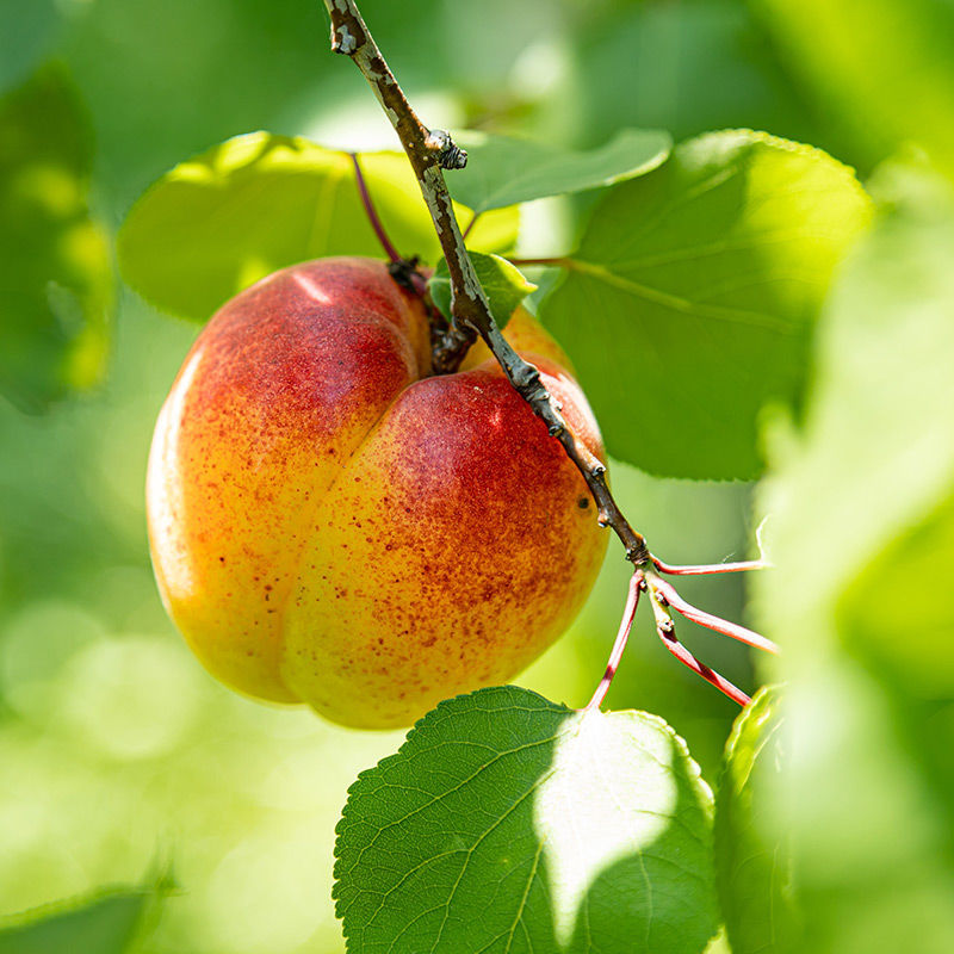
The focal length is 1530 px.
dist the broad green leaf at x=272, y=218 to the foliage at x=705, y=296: 55 millimeters
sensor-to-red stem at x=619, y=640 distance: 148 millimeters
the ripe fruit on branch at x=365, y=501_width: 48 millimeters
